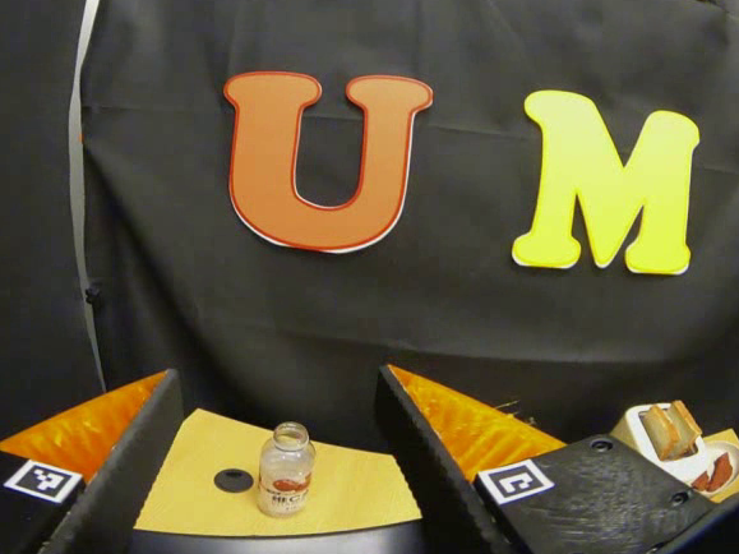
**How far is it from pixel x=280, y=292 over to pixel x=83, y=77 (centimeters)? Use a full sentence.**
The straight-line distance between pixel x=280, y=292 and pixel x=83, y=77 is 54.7 cm.

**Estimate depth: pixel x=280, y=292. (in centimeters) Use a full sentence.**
Relative to the camera, pixel x=280, y=292 sits at a depth of 58.4 cm.

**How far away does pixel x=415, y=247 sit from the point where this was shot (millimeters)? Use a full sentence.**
The distance from the camera to pixel x=415, y=247 is 547 mm.

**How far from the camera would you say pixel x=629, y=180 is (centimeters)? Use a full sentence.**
Measured from the camera, pixel x=629, y=180 is 49.0 cm away.

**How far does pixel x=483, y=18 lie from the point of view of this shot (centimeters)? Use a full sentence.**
Pixel x=483, y=18 sits 44.4 cm from the camera.

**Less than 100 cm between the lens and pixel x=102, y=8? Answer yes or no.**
Yes.

